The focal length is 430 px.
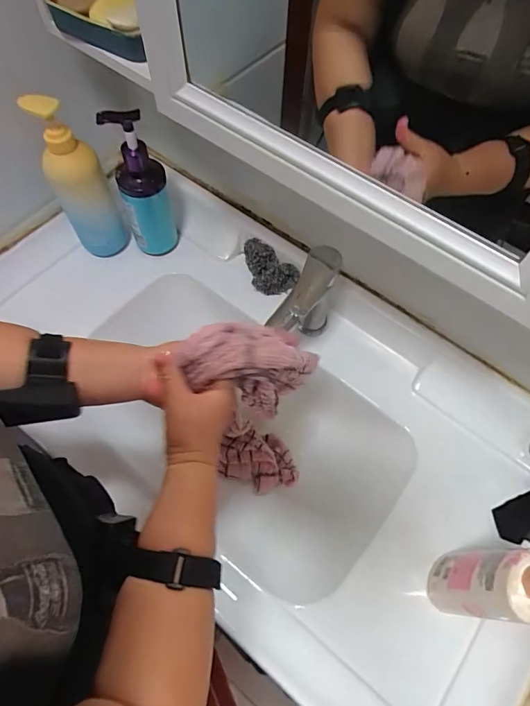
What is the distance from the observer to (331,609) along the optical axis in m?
0.520

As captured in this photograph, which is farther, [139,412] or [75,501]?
[139,412]

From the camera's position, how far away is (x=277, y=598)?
0.521 metres

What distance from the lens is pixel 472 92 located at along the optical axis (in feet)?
1.865

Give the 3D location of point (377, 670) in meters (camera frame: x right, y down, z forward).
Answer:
(0.128, 0.360, 0.489)

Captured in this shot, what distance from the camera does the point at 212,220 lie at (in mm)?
723

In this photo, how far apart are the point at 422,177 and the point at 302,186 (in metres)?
0.171

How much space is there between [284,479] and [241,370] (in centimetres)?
33.3

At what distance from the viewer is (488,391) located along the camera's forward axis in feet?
1.991

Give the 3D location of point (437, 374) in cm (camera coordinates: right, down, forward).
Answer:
(25.3, 3.1, 63.4)

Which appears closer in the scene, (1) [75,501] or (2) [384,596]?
(1) [75,501]

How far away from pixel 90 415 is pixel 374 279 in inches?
18.22

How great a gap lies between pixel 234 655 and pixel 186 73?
135.1cm

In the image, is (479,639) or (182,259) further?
(182,259)

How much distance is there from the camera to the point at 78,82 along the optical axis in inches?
25.78

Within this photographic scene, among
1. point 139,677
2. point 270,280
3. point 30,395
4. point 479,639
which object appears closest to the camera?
point 139,677

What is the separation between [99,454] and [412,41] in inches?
26.99

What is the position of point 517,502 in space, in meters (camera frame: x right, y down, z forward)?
(0.330, 0.195, 0.564)

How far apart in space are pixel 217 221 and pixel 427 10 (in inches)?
15.59

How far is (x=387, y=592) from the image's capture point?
0.541 metres

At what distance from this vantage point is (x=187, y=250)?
0.745 meters

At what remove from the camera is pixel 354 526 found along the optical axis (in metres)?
0.598

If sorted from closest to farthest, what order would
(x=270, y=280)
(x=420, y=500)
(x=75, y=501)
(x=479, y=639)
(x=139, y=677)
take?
(x=139, y=677), (x=75, y=501), (x=479, y=639), (x=420, y=500), (x=270, y=280)
